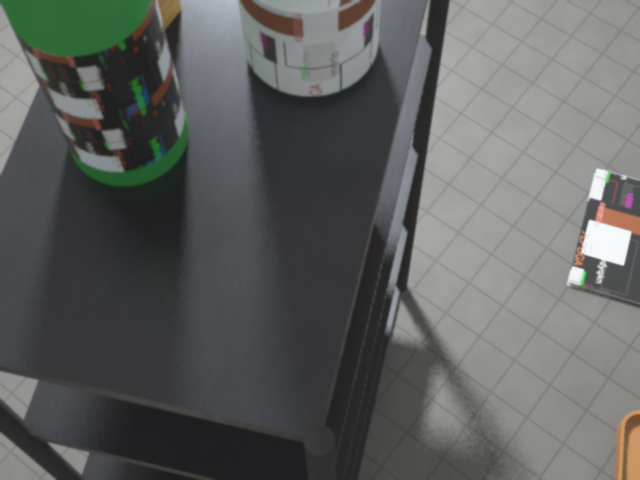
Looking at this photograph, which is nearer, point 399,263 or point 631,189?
point 399,263

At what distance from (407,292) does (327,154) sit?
2.169ft

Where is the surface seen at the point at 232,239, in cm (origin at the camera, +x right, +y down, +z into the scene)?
(-4.4, 0.0, 50.2)

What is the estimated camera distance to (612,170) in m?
1.23

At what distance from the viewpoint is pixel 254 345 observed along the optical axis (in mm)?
477

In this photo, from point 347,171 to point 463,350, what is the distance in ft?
2.15

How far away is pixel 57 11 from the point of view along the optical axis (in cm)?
39.5

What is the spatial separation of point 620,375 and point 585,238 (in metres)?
0.17

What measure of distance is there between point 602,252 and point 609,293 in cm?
5.2

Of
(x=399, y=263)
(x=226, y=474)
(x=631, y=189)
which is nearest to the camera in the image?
(x=226, y=474)

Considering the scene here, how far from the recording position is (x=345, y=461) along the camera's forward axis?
0.76m

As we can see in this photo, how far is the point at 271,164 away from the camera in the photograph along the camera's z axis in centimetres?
52.0

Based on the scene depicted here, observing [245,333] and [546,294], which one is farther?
[546,294]

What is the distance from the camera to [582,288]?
45.84 inches

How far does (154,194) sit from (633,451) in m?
0.75

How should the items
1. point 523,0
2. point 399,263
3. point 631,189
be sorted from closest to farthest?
point 399,263 < point 631,189 < point 523,0

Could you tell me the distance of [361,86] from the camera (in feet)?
1.77

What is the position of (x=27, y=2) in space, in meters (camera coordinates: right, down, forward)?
(-0.116, -0.094, 0.395)

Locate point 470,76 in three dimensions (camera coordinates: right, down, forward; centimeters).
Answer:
(19.6, -21.3, 129.8)

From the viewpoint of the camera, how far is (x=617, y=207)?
1199 mm

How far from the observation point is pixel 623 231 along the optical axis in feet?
3.89

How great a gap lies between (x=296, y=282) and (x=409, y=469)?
63.8 centimetres
